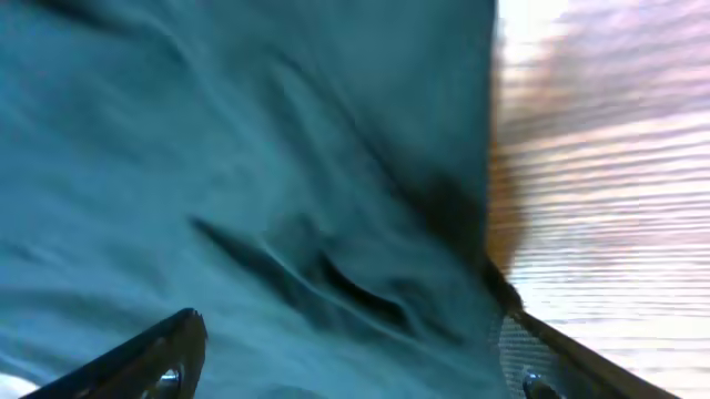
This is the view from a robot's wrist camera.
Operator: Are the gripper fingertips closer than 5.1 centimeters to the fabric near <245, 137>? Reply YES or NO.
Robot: NO
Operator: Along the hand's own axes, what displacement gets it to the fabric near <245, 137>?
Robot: left 4.7 centimeters, up 2.9 centimeters, forward 8.2 centimeters
